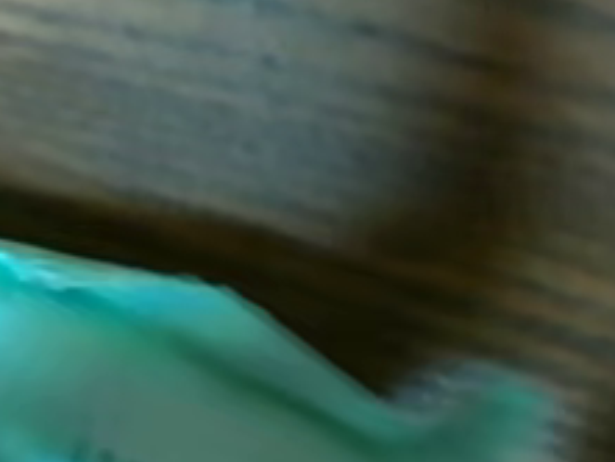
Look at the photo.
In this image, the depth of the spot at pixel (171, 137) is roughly 97 millimeters.
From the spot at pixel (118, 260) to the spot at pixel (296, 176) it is 23 millimeters.
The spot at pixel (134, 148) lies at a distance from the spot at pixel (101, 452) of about 32 millimeters.
